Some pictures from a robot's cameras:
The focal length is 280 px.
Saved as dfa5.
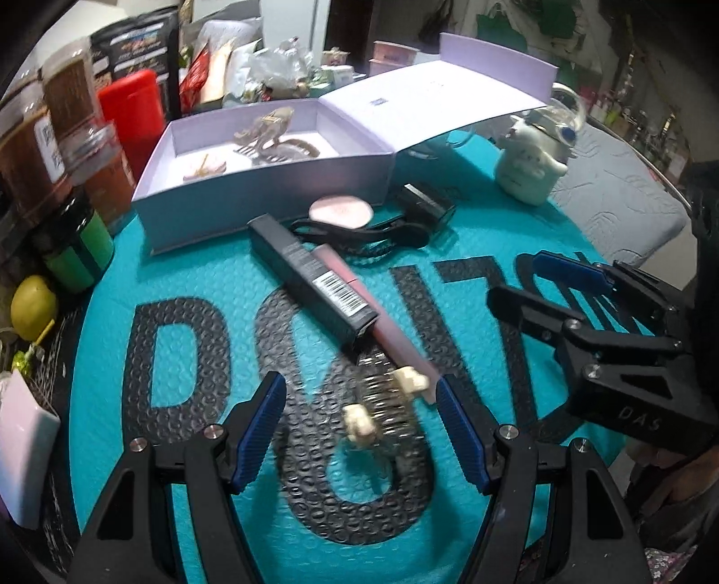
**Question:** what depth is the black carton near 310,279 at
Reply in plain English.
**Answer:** Roughly 16.1 cm.

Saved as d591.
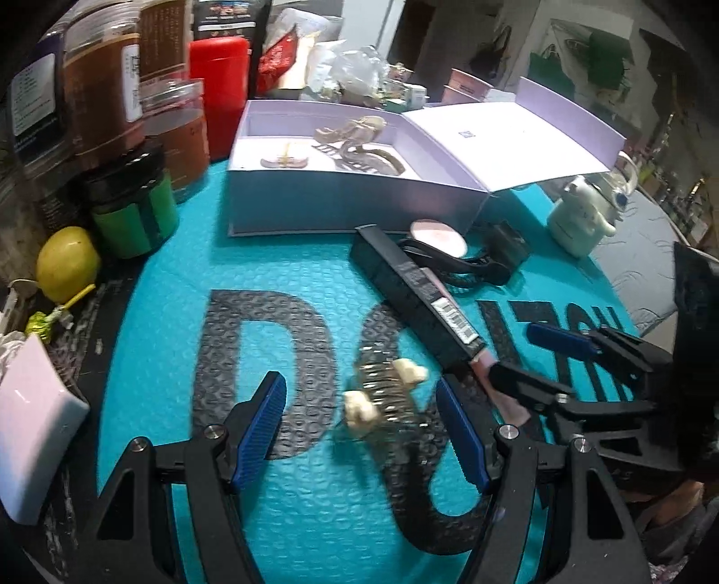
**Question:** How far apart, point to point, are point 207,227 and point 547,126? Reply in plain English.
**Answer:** About 46.5 cm.

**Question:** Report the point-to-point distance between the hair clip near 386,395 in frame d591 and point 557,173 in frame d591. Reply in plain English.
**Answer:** 29.7 cm

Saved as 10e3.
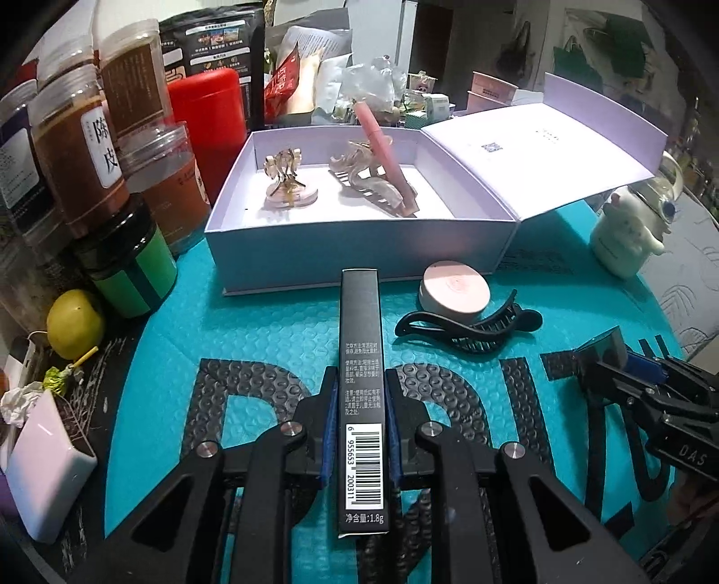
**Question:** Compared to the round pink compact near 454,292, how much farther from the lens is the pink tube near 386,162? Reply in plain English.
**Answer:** 6.6 cm farther.

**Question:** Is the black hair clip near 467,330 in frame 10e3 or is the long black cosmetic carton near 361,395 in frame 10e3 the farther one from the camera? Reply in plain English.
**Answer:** The black hair clip is the farther one.

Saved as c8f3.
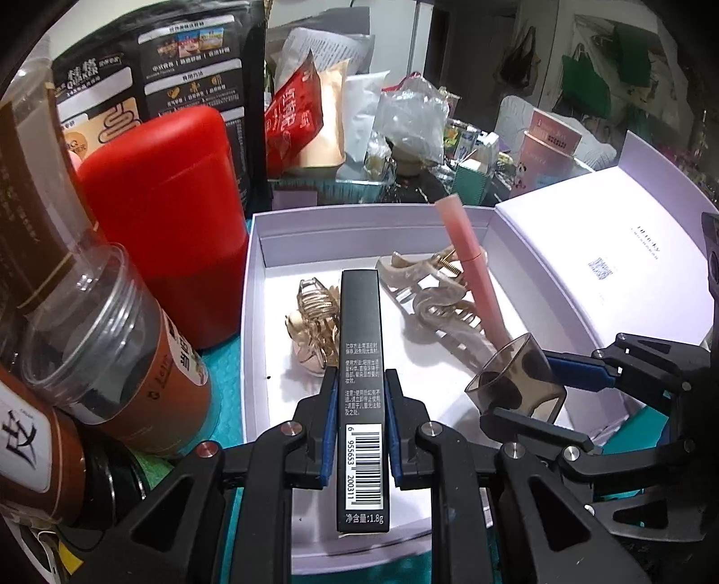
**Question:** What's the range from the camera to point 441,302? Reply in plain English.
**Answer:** It's roughly 18.4 cm from the lens.

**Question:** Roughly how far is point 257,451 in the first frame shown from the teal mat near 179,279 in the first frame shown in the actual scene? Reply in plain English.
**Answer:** My estimate is 15.7 cm.

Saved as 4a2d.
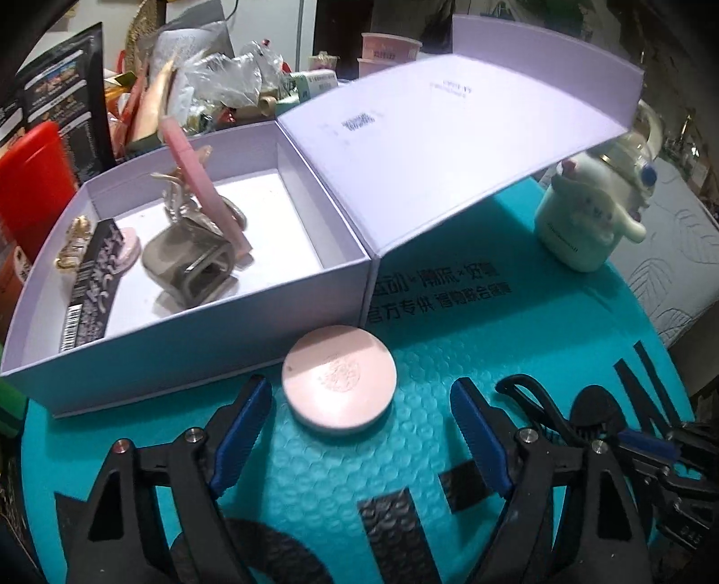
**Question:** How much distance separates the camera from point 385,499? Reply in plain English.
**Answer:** Approximately 9.9 cm.

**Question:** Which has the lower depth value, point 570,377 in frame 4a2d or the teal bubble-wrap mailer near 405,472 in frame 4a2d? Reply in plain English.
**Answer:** The teal bubble-wrap mailer near 405,472 in frame 4a2d sits closer.

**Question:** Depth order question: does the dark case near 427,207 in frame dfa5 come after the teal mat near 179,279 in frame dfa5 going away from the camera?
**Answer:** Yes.

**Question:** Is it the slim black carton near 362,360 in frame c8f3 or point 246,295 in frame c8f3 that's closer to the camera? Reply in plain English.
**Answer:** The slim black carton near 362,360 in frame c8f3.

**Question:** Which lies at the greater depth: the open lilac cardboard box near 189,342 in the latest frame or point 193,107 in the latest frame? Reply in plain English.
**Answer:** That's point 193,107 in the latest frame.

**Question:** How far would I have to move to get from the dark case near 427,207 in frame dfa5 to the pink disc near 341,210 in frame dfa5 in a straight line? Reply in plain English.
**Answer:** About 7.3 cm apart.

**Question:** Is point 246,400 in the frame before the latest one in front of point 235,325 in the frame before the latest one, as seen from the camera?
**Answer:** Yes.

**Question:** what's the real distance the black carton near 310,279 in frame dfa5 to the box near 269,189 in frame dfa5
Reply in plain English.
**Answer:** I'd say 9.3 cm.

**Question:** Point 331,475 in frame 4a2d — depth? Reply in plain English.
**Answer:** 10.5 cm or so.

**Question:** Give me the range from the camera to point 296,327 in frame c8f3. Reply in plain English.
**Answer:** 14.7 cm.

